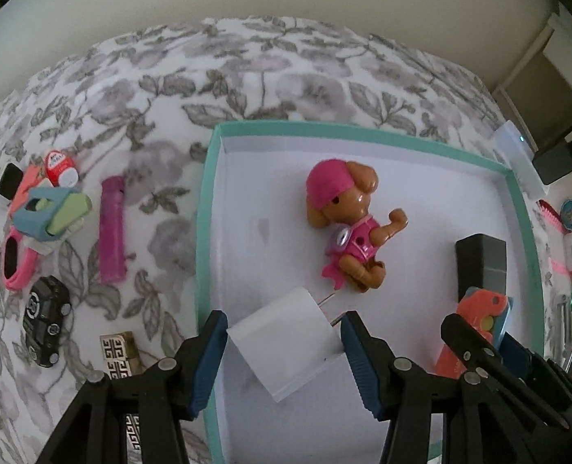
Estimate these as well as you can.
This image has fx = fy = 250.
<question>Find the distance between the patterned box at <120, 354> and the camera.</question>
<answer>11 cm</answer>
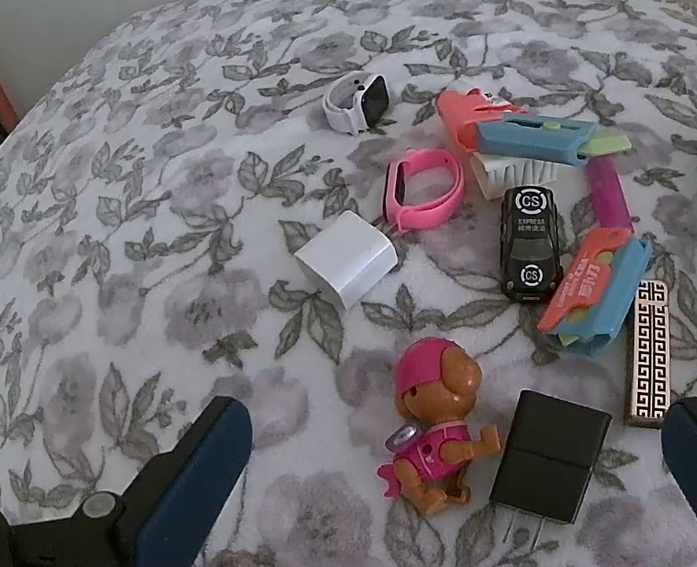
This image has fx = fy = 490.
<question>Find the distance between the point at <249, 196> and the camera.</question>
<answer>35 cm</answer>
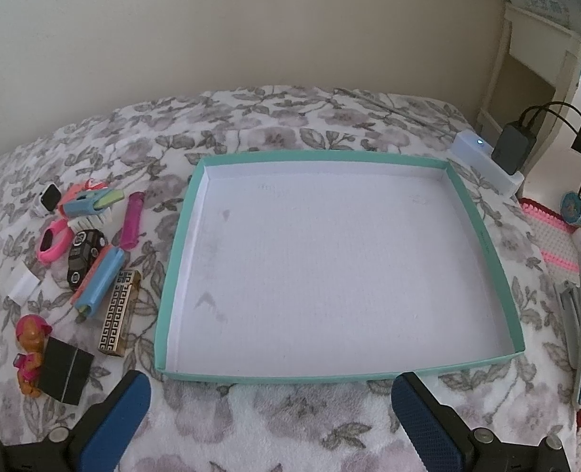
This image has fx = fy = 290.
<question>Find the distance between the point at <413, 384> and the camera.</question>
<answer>8 cm</answer>
